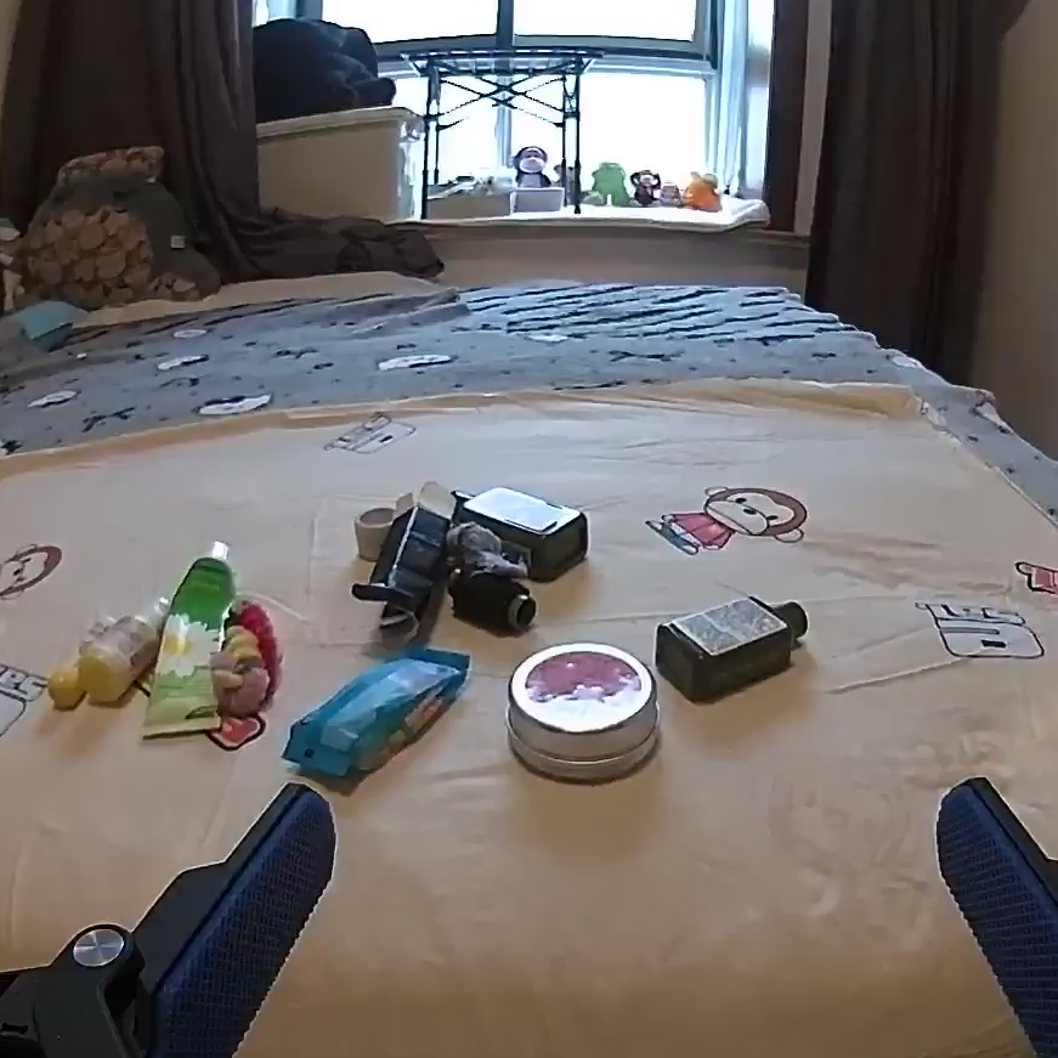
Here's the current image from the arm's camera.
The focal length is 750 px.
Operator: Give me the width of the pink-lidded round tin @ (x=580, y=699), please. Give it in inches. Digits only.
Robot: 2.5
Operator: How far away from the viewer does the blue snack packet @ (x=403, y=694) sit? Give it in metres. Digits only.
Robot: 0.331
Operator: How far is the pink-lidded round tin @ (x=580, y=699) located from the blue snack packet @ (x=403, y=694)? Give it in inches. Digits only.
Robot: 3.2
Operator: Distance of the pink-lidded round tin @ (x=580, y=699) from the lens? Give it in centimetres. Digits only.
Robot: 32.2
